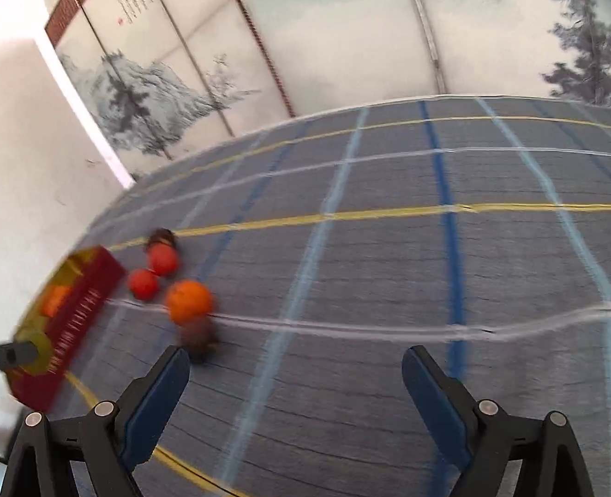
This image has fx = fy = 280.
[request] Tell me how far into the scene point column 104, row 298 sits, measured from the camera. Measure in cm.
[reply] Close to 28.8 cm.
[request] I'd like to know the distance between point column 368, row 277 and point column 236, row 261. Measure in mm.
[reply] My estimate is 122 mm.
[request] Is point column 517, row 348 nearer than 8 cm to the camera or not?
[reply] Nope
